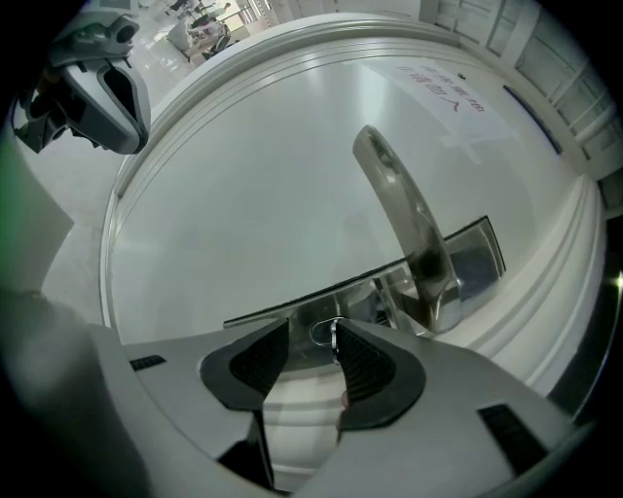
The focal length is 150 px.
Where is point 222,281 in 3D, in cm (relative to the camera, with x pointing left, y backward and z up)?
(10.9, -15.9, -4.0)

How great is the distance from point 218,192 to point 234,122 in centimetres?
16.6

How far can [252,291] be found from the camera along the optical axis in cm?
14.8

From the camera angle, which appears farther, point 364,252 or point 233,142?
point 233,142

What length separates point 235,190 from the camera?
17.6 cm

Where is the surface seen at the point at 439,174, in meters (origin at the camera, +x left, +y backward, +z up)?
(-0.140, -0.123, 0.081)

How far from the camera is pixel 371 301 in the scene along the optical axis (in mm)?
114

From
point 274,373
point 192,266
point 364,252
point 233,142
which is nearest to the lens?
point 274,373

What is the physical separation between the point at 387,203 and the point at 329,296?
0.286ft

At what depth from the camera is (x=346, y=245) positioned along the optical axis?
0.135 meters

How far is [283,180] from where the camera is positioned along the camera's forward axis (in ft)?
0.527

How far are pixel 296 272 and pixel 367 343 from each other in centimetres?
8.9

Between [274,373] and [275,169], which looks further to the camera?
[275,169]

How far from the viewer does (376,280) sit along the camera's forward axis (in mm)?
116

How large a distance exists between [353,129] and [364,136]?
114 millimetres

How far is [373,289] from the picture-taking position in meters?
0.116

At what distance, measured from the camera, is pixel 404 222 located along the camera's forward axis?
6.8cm

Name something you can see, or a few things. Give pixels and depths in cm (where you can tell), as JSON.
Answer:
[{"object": "key", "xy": [325, 332], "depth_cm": 11.9}, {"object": "lock plate", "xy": [476, 255]}, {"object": "handle", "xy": [404, 219], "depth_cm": 6.8}]
